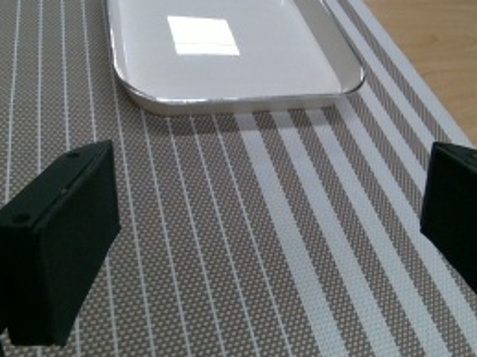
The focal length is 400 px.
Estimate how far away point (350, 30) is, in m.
0.31
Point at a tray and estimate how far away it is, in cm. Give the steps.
Pixel: (231, 45)
Opposite edges: (109, 32), (341, 32)
Size in pixels = 341 − 109 = 232 px
Real size ≈ 15.3 cm
Depth = focal length × real size / size in pixels = 400 × 15.3 / 232 = 26.4 cm
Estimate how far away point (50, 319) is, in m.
0.07
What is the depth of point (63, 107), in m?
0.21
